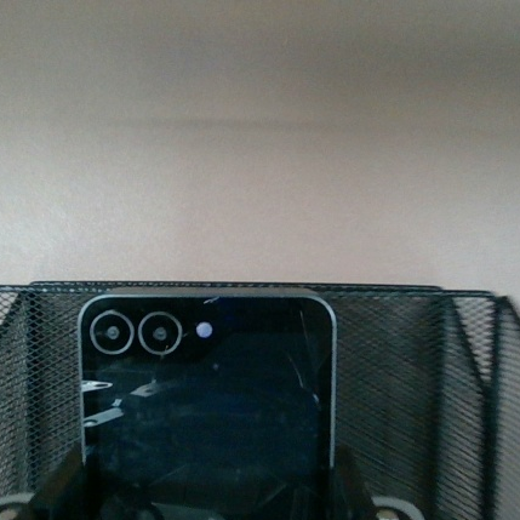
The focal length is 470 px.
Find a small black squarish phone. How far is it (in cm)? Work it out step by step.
Location: (210, 382)
Edge pixels: (81, 429), (332, 429)
Size in the image = 332 - 81 = 251 px
Actual size ≈ 7.2 cm
Distance = focal length × actual size / size in the image = 470 × 7.2 / 251 = 13.5 cm
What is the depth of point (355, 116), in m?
0.268
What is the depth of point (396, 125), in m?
0.269
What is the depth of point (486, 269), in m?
0.272
